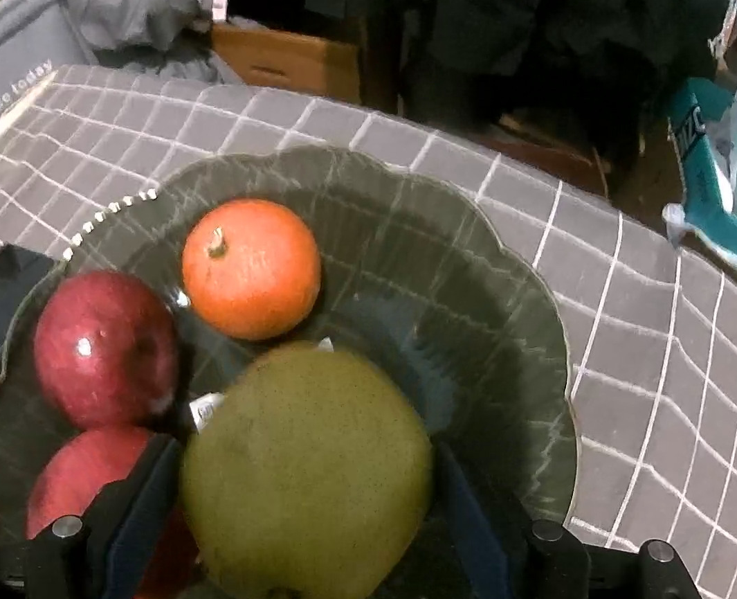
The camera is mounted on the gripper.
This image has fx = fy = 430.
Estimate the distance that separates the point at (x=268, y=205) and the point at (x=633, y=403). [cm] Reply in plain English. Straight-line distance, the point at (x=268, y=205) to the point at (x=633, y=403): 18.3 cm.
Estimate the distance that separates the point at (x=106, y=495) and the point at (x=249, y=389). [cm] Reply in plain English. Straight-line distance, the point at (x=106, y=495) to the point at (x=249, y=389): 4.1 cm.
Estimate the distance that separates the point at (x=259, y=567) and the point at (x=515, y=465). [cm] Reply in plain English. Straight-line distance, the point at (x=259, y=567) to the point at (x=515, y=465): 9.2 cm.
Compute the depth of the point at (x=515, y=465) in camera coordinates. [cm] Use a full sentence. The point at (x=515, y=465) is at a depth of 13.1 cm.
